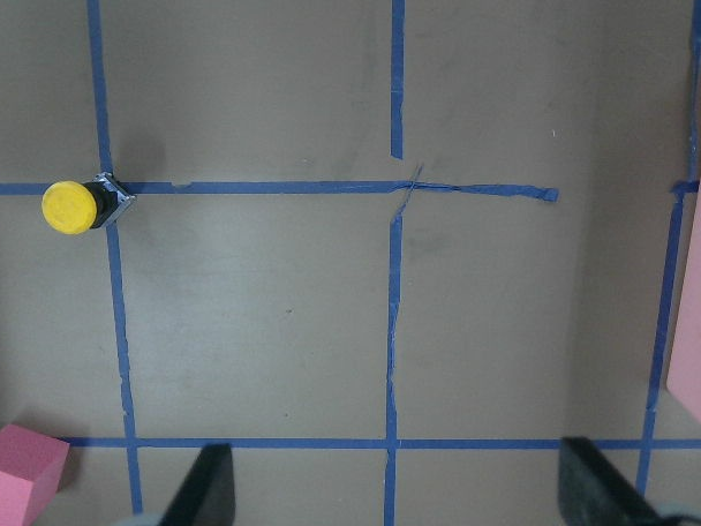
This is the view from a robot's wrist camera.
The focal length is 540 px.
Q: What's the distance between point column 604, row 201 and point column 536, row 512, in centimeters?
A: 29.7 cm
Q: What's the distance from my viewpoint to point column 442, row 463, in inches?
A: 19.6 in
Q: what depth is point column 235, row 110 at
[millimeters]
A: 437 mm
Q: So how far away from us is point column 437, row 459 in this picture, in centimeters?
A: 49.8 cm
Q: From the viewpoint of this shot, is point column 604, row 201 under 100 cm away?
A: yes
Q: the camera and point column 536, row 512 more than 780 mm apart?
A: no
